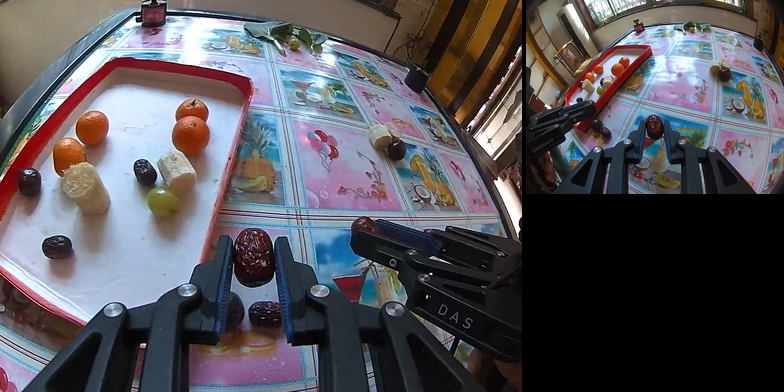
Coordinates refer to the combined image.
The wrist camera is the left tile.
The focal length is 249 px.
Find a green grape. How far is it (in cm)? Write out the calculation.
Pixel: (162, 201)
Opposite edges: (152, 188), (172, 214)
Size in pixels = sqrt((172 - 152)^2 + (214 - 188)^2) = 33 px
True size ≈ 2.4 cm
Distance from the camera = focal length * true size / size in pixels = 249 * 2.4 / 33 = 18.1 cm
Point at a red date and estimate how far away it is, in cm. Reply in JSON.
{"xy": [253, 256], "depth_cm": 10.9}
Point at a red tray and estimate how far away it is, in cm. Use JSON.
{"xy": [234, 144], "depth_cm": 22.4}
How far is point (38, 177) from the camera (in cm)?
16.1
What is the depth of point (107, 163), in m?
0.199
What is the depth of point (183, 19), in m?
0.456
